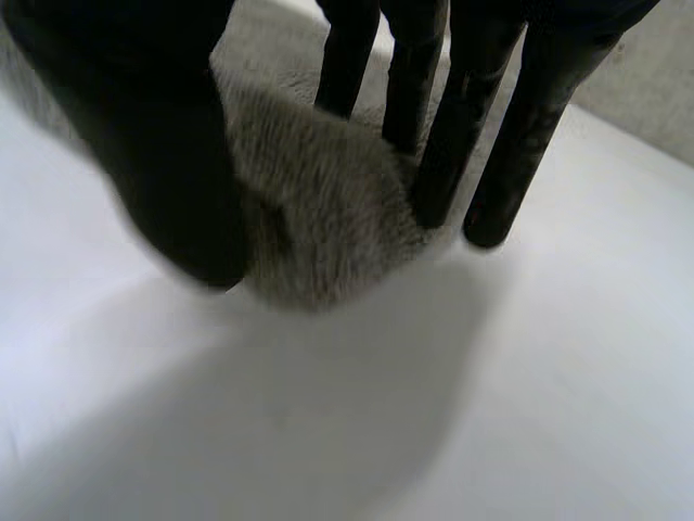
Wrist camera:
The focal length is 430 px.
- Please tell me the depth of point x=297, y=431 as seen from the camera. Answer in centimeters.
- The depth is 22.2 centimeters.
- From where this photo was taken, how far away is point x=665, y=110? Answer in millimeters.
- 507 millimeters or so.
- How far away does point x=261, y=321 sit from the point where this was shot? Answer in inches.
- It's roughly 10.2 inches from the lens.
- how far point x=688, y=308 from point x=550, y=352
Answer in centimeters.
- Approximately 14.8 centimeters.
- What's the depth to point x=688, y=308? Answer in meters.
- The camera is 0.338 meters from point x=688, y=308.
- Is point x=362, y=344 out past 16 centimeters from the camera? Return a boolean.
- true
